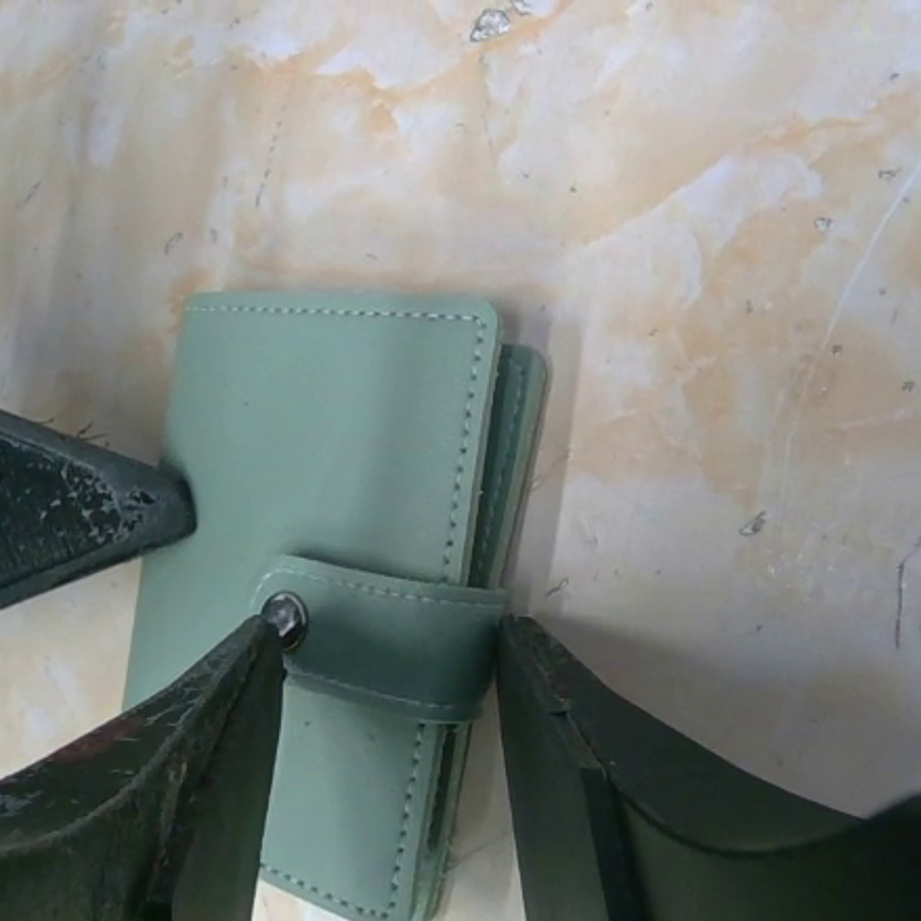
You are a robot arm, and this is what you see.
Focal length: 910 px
Operator: How far forward along the approach axis does the green card holder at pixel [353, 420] sit relative to the gripper's fingertips? Report lengths in m.
Robot: Depth-wise, along the approach, the green card holder lies in front of the fingers by 0.032 m.
Operator: How far is the green card holder laterally from where the fingertips are? Report lengths in m.
Robot: Laterally, the green card holder lies away from the gripper tips by 0.007 m left.
Operator: How far apart are the fingertips and the strap? Report lengths in m.
Robot: Right now, the strap is 0.004 m from the gripper tips.
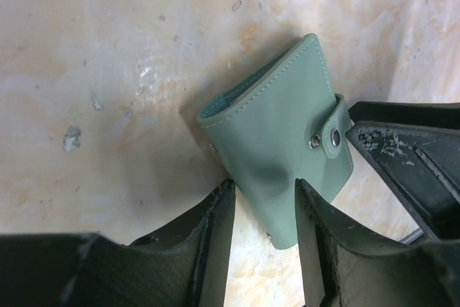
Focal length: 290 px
Operator: How far forward along the approach axis does the green card holder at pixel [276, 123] sit relative to the gripper's fingertips? Report lengths in m.
Robot: Depth-wise, along the approach, the green card holder lies in front of the fingers by 0.015 m.
Operator: How far is the green card holder laterally from where the fingertips are? Report lengths in m.
Robot: Laterally, the green card holder lies away from the gripper tips by 0.006 m right.
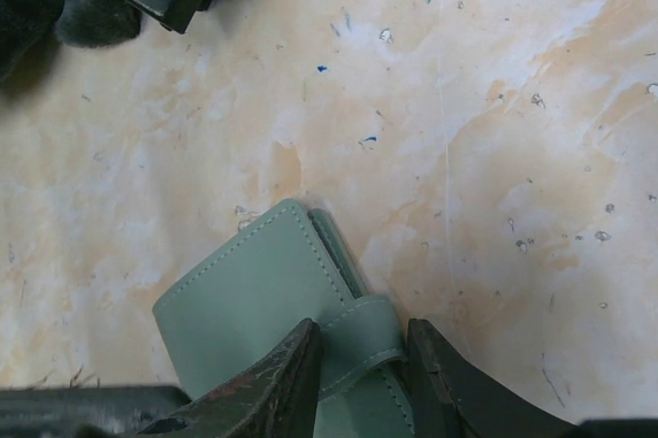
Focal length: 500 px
Operator: How far forward along the approach axis does the green card holder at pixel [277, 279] sit relative to the gripper's fingertips? Report lengths in m.
Robot: Depth-wise, along the approach, the green card holder lies in front of the fingers by 0.023 m.
Operator: How far is the green card holder laterally from where the fingertips are? Report lengths in m.
Robot: Laterally, the green card holder lies away from the gripper tips by 0.031 m left.
